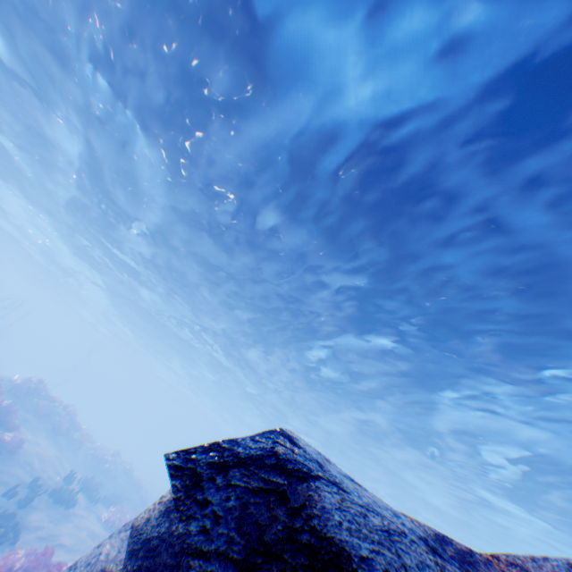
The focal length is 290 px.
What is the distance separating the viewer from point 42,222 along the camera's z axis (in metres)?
26.0

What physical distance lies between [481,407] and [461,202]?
11.0 meters

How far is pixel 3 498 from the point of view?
12.3 metres

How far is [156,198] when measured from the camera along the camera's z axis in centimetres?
1448

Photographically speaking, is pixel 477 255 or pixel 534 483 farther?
pixel 534 483

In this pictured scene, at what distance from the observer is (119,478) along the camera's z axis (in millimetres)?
24594

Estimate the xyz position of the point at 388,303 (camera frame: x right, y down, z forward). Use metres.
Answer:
(4.19, 0.71, 11.72)

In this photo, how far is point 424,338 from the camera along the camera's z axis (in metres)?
12.2

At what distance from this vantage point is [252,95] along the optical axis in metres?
8.33

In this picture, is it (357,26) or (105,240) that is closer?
(357,26)

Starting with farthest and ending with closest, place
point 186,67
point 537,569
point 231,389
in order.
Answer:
1. point 231,389
2. point 186,67
3. point 537,569

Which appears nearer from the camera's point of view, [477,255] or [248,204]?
[477,255]

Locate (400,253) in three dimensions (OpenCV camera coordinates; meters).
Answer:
(3.90, -1.11, 9.71)

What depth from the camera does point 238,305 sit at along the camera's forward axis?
18.6 m

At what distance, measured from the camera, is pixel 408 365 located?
14.1m

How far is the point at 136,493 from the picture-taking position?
79.7ft

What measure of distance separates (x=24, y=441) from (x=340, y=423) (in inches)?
848

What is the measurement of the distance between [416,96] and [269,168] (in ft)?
16.0

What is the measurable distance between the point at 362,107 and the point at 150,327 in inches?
1345

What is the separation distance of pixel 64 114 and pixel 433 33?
15.5m

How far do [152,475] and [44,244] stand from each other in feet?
106

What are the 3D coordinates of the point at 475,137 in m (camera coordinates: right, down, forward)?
(4.31, -3.39, 6.52)

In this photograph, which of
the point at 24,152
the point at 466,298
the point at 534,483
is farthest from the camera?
the point at 24,152
